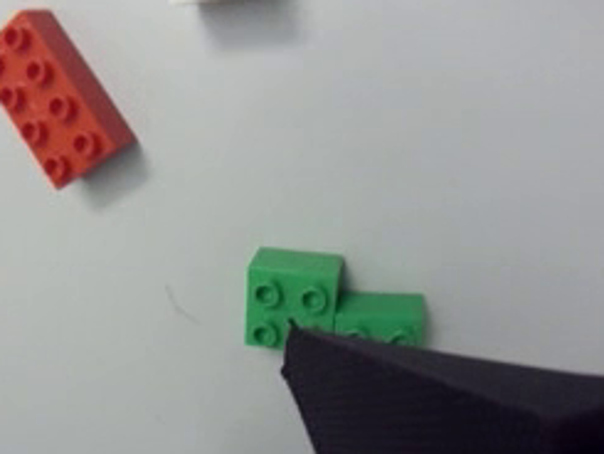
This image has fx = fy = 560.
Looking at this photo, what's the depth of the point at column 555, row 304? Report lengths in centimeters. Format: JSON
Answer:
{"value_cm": 19.7}
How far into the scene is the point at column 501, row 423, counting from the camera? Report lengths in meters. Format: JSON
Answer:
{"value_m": 0.059}
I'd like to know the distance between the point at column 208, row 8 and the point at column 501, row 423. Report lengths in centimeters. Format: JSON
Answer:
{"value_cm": 16.4}
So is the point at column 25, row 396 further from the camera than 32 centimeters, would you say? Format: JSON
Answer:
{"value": false}
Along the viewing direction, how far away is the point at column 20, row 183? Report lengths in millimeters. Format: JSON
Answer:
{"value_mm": 214}
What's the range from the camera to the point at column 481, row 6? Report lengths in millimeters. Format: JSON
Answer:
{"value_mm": 168}
